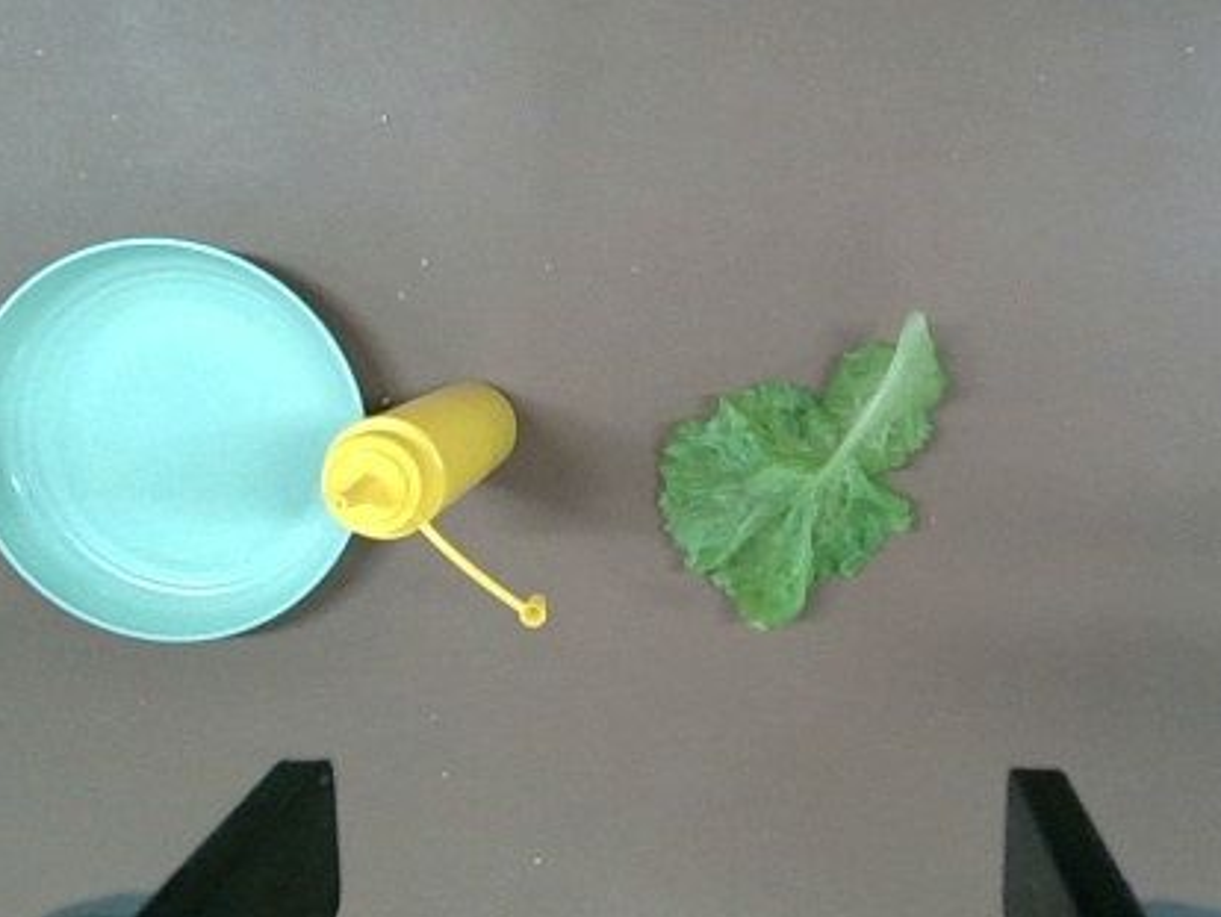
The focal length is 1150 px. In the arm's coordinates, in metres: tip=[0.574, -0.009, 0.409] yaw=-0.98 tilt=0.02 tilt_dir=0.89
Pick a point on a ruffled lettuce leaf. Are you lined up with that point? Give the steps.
Ruffled lettuce leaf: at (806, 470)
Spot straight below the gripper: (733, 427)
Gap right in the image ≈ 0.035 m
Gap up in the image ≈ -0.021 m
Image right, in the arm's axes = (cos(yaw), sin(yaw)) = (cos(-0.98), sin(-0.98)) = (0.557, -0.830)
Image up, in the arm's axes = (-sin(yaw), cos(yaw)) = (0.830, 0.557)
Move = gap right · image right + gap up · image up = 0.035 · (0.557, -0.830) + (-0.021) · (0.830, 0.557) = (0.002, -0.041) m
Target = tip + move = (0.574, -0.009) + (0.002, -0.041) = (0.576, -0.050) m
Distance to move = √(0.002² + (-0.041)²) = 0.041 m
Lined up (within 0.02 m)? 0.041 ≥ 0.02, so no
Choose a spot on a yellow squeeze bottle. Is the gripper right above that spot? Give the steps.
Yellow squeeze bottle: at (417, 470)
Spot straight below the gripper: (733, 427)
Gap right in the image ≈ -0.115 m
Gap up in the image ≈ 0.005 m, ignoring height (the point only appears below the landing spot because of the viewpoint)
Image right, in the arm's axes = (cos(yaw), sin(yaw)) = (cos(-0.98), sin(-0.98)) = (0.557, -0.830)
Image up, in the arm's axes = (-sin(yaw), cos(yaw)) = (0.830, 0.557)
Move = gap right · image right + gap up · image up = -0.115 · (0.557, -0.830) + 0.005 · (0.830, 0.557) = (-0.060, 0.098) m
Target = tip + move = (0.574, -0.009) + (-0.060, 0.098) = (0.514, 0.089) m
Distance to move = √((-0.060)² + 0.098²) = 0.115 m
Lined up (within 0.02 m)? 0.115 ≥ 0.02, so no
